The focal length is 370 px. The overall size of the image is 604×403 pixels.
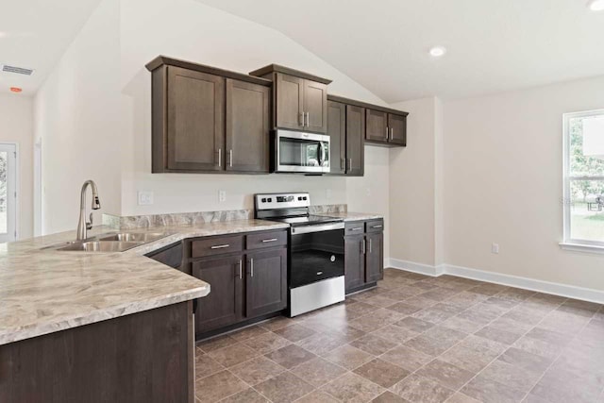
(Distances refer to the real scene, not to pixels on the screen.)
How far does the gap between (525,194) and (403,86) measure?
201 centimetres

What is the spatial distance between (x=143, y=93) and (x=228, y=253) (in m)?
1.55

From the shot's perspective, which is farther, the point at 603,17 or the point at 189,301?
the point at 603,17

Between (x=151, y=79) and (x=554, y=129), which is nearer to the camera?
(x=151, y=79)

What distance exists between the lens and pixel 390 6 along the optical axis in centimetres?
341

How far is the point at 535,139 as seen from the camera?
4.40m

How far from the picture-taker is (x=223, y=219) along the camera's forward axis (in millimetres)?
3713

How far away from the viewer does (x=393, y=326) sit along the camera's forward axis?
3.34 m

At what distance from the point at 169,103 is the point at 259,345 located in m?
2.04

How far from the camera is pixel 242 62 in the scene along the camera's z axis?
12.8 feet

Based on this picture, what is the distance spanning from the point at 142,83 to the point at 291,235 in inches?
73.0

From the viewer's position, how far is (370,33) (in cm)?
389

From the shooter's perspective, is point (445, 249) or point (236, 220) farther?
point (445, 249)

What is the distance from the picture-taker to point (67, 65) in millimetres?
4664

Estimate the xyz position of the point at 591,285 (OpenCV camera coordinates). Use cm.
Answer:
(314, 91, 406)

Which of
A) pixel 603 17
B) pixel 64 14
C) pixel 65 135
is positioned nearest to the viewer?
pixel 603 17

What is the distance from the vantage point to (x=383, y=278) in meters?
4.87

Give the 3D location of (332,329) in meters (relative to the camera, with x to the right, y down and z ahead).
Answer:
(0.27, 1.11, 3.25)

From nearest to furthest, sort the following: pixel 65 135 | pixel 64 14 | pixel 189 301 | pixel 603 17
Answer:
pixel 189 301 < pixel 603 17 < pixel 64 14 < pixel 65 135

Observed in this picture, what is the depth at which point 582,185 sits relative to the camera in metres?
4.14

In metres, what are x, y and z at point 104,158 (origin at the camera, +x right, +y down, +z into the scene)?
(-1.82, -0.40, 3.44)

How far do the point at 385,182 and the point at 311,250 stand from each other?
235 cm

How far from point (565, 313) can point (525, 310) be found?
1.15 feet
